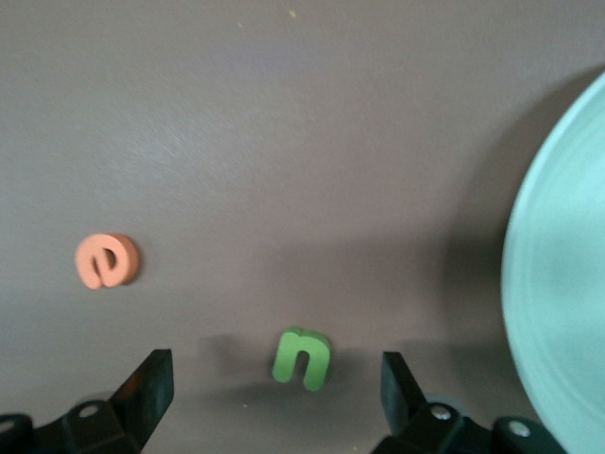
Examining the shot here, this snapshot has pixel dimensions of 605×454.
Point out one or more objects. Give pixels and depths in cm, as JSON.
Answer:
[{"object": "green plate", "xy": [562, 304], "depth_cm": 15.1}]

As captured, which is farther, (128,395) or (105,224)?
(105,224)

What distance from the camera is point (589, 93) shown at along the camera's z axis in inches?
4.98

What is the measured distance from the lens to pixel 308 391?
0.169m

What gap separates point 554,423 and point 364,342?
0.076 meters

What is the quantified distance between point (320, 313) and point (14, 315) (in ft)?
0.498

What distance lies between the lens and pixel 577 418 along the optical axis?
0.482 feet

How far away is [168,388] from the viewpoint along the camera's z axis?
147 millimetres

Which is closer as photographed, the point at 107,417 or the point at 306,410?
the point at 107,417

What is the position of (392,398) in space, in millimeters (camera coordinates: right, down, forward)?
(32, 61, 131)

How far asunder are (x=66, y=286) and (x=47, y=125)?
0.077 metres

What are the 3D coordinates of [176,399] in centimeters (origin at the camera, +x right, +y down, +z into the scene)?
(-6.2, 8.3, 17.5)

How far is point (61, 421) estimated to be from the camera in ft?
0.341

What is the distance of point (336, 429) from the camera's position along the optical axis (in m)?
0.169

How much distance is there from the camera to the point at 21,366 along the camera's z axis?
18.1 cm

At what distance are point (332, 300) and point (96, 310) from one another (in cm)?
11.4

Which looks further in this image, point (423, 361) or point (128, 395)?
point (423, 361)

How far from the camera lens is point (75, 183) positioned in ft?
0.565
